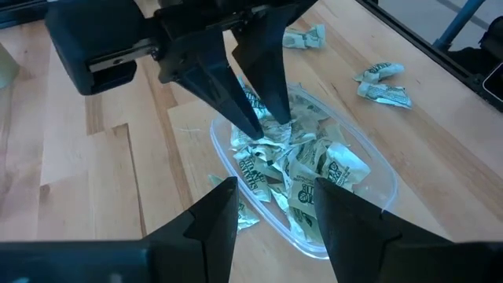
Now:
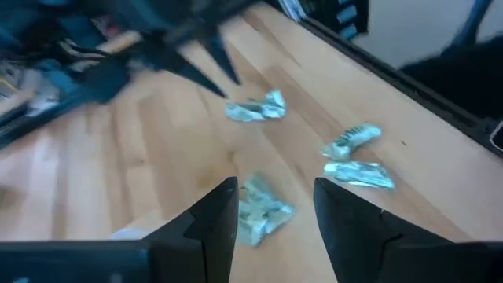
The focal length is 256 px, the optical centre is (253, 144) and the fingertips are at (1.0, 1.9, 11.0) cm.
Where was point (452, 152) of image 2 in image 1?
[453, 93]
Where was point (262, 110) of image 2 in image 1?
[306, 39]
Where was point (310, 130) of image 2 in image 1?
[344, 61]
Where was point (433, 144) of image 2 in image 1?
[440, 85]
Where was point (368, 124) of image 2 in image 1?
[394, 63]
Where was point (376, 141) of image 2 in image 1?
[398, 77]
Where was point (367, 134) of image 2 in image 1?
[393, 69]
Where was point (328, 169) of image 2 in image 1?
[360, 88]
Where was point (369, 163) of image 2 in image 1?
[395, 87]
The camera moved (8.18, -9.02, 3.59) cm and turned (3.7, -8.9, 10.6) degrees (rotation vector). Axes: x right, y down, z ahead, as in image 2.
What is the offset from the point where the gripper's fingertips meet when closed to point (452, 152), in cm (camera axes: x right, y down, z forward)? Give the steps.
Same point in image 1: (453, 93)
Lens distortion: small
Corrected for the turn = (453, 93) rotated by (-3.7, 8.9, -10.6) degrees = (508, 59)
Parallax in y = 59 - 152 = -93 px
Pixels from centre = 59 - 144 = -85 px
Depth = (focal length · move down - pixels from centre · move ahead) / parallax = (256 · (-9.02) - (-85) · 3.59) / (-93) = (-2309.12 - (-305.15)) / (-93) = -2003.97 / (-93) = 21.5 cm
Right of the camera ≈ 17.0 cm
Down from the camera ≈ 0.8 cm
From the fingertips = (right, down, depth) - fingertips = (17.0, 0.8, 21.5) - (1.0, 1.9, 11.0) = (16.0, -1.1, 10.5) cm
Between the fingers? no
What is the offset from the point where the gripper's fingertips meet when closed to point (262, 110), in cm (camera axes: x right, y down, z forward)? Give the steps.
Same point in image 1: (306, 39)
Lens distortion: small
Corrected for the turn = (306, 39) rotated by (-3.7, 8.9, -10.6) degrees = (328, 42)
Parallax in y = 42 - 110 = -68 px
Pixels from centre = 42 - 144 = -102 px
Depth = (focal length · move down - pixels from centre · move ahead) / parallax = (256 · (-9.02) - (-102) · 3.59) / (-68) = (-2309.12 - (-366.18)) / (-68) = -1942.94 / (-68) = 28.6 cm
Right of the camera = (x - centre x) · depth / focal length = (262 - 253) · 28.6 / 256 = 1.0 cm
Down from the camera = (y - centre y) · depth / focal length = (110 - 144) · 28.6 / 256 = -3.8 cm
From the fingertips = (right, down, depth) - fingertips = (1.0, -3.8, 28.6) - (1.0, 1.9, 11.0) = (0.0, -5.7, 17.6) cm
Between the fingers? no
